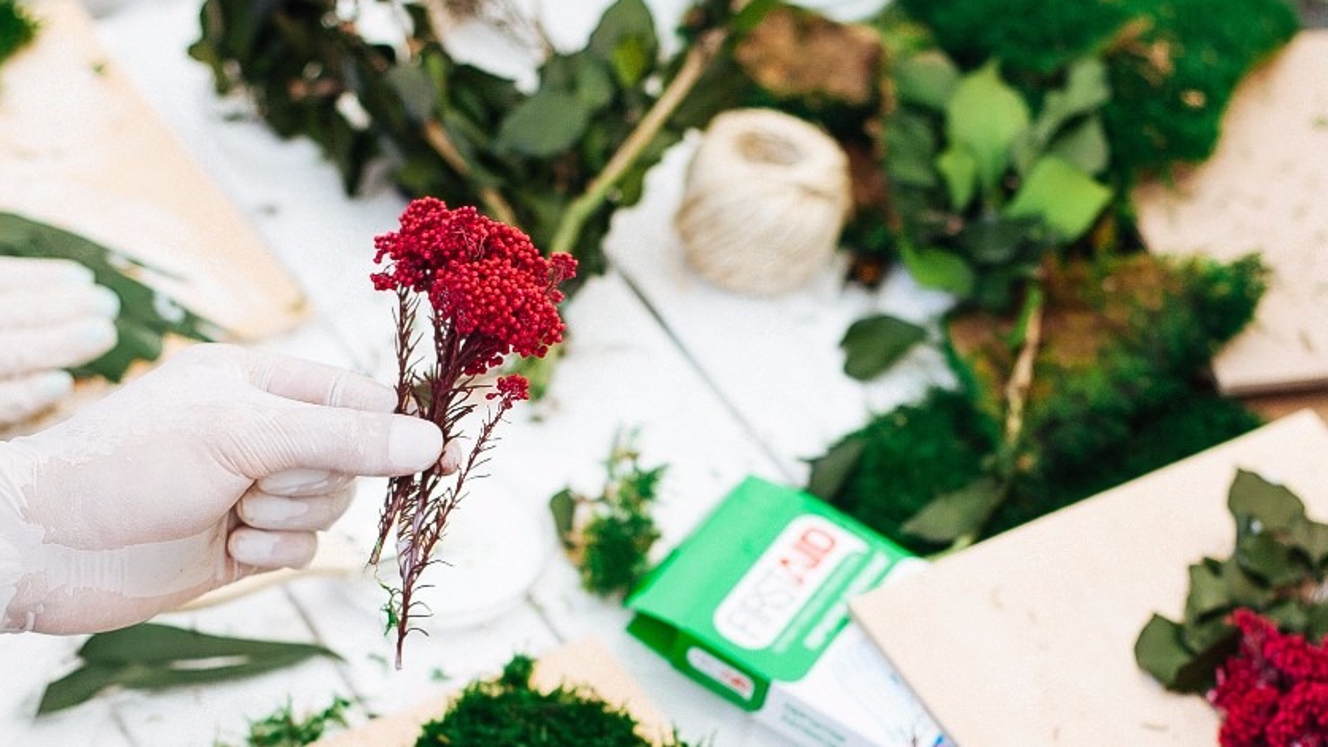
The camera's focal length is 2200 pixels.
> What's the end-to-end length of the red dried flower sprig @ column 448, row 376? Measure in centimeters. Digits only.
14.4
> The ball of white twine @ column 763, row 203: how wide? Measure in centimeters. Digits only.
8.4
